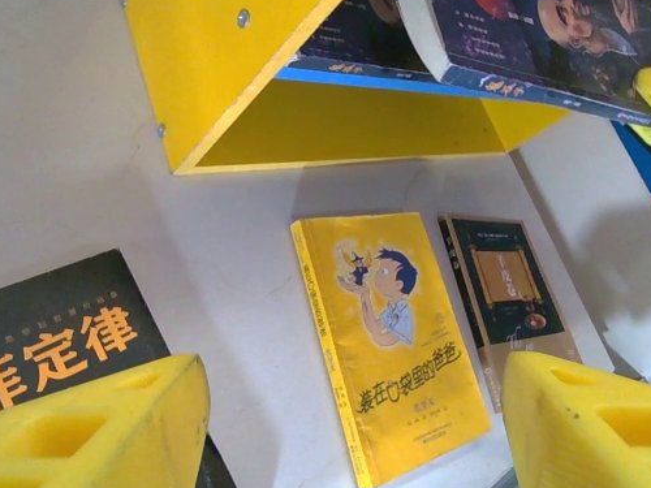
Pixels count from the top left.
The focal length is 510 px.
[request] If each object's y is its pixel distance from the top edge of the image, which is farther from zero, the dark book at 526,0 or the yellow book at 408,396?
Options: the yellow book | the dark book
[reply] the yellow book
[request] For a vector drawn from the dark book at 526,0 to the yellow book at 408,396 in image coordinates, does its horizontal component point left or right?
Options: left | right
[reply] left
